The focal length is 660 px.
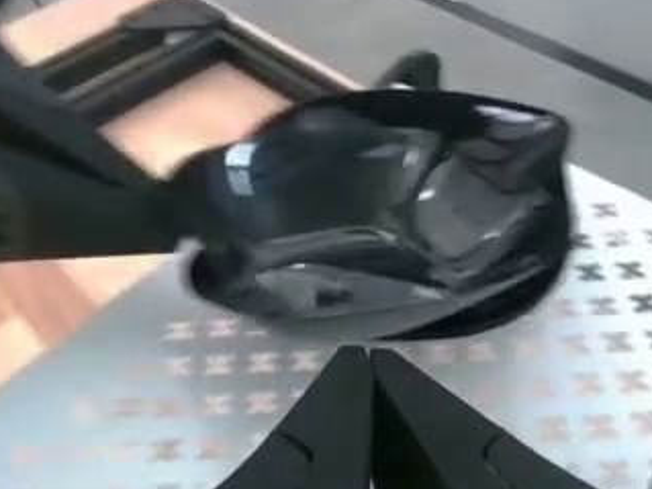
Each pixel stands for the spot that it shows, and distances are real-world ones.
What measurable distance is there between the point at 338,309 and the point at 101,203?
0.190 feet

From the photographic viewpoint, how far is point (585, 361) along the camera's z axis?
16.7 centimetres

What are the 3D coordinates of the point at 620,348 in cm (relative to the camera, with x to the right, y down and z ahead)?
(7.4, 2.6, 16.9)

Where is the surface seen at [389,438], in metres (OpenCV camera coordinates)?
(0.008, 0.025, 0.086)

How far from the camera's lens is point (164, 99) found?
47.2 cm

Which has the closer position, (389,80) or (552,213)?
(552,213)

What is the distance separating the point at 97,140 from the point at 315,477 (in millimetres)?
114

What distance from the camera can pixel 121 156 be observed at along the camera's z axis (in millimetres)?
156

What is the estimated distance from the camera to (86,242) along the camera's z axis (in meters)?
0.153

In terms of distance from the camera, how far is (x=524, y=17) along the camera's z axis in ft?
6.713

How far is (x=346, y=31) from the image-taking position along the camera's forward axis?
2.059 meters

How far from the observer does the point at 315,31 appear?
81.51 inches

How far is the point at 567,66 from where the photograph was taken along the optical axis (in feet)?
6.152

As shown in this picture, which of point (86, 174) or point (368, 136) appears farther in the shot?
point (368, 136)

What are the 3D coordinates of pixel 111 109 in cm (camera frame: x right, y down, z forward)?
(-14.8, -9.3, 45.8)

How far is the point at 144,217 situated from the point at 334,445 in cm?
9.5

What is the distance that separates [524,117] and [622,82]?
1.845 meters

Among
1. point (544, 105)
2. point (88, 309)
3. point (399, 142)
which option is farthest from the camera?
point (544, 105)

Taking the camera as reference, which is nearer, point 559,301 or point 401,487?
point 401,487

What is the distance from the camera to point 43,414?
0.531ft

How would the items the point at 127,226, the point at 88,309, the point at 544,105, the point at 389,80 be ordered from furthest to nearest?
the point at 544,105
the point at 389,80
the point at 88,309
the point at 127,226
